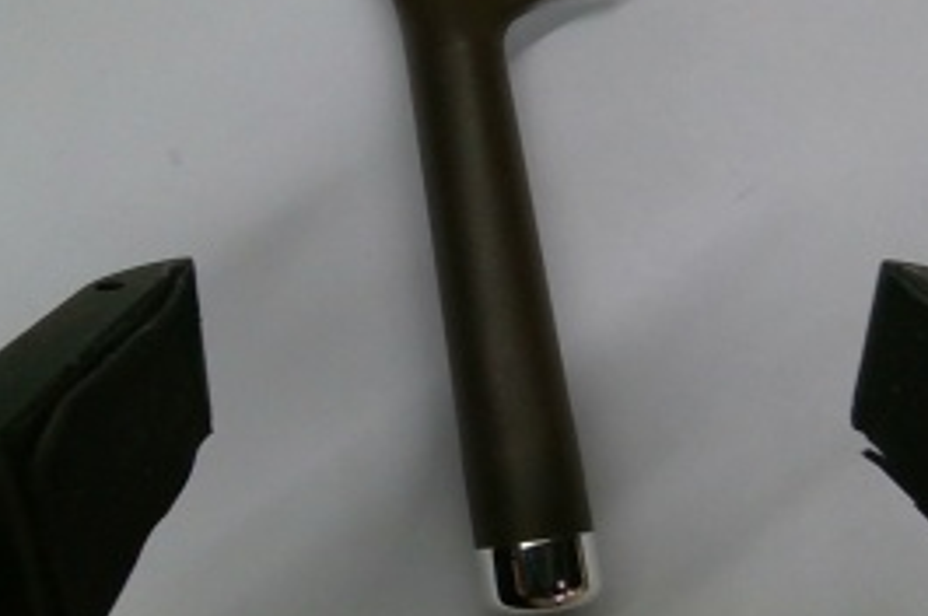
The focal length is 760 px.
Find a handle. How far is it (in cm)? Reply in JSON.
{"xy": [523, 460], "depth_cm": 12.1}
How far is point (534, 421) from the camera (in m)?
0.12
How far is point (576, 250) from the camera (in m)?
0.14
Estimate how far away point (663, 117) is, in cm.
15.0
